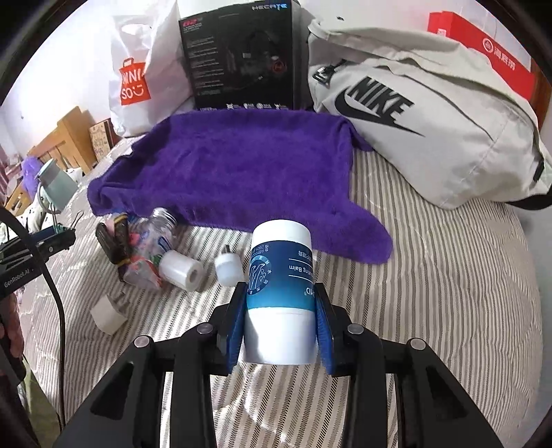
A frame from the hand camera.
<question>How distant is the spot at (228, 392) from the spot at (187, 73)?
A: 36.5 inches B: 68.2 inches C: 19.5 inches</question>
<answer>C</answer>
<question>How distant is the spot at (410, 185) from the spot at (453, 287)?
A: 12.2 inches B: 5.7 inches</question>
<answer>B</answer>
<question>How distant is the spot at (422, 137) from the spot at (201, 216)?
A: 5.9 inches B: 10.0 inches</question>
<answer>B</answer>
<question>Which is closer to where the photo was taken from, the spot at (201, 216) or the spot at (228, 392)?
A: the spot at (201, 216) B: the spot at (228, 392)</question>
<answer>B</answer>
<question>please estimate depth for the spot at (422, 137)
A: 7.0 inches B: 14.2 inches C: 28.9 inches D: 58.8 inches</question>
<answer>A</answer>
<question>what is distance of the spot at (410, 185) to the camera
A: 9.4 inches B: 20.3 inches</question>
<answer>A</answer>
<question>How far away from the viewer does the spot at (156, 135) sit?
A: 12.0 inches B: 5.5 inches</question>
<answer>A</answer>
